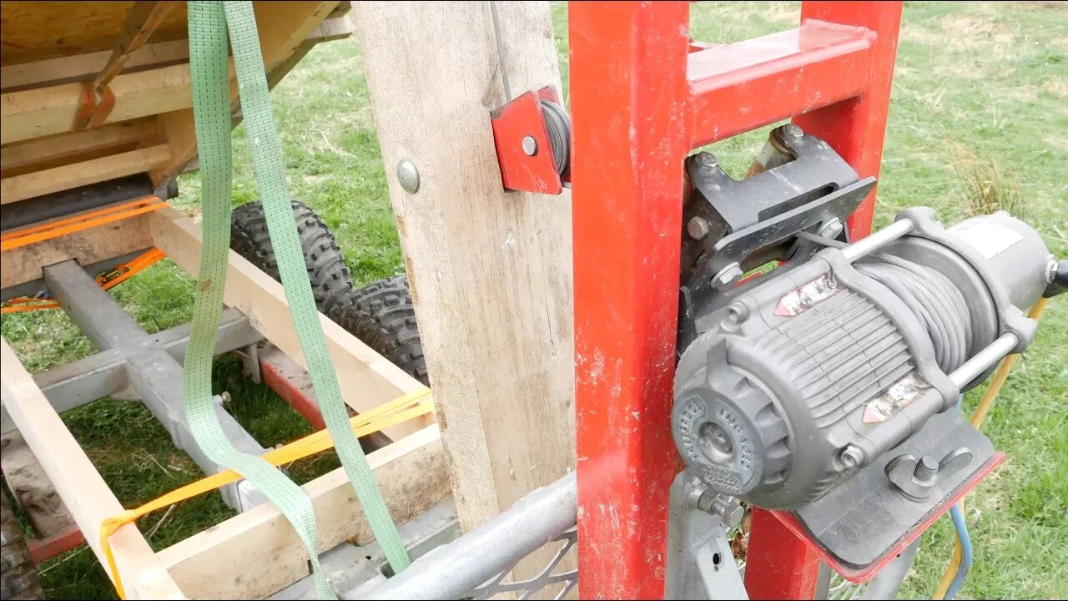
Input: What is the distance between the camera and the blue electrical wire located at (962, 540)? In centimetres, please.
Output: 108.4 cm
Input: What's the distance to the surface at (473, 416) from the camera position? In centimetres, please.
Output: 98.0 cm
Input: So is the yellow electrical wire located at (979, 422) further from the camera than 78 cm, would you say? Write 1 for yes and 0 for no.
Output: 1
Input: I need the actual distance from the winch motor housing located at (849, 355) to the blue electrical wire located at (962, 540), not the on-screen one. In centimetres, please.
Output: 45.4 cm
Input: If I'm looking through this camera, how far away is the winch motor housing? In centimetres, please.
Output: 72.6 cm
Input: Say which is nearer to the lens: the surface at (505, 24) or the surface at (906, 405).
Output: the surface at (906, 405)
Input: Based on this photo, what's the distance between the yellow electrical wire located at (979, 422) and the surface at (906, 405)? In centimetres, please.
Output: 32.4 cm
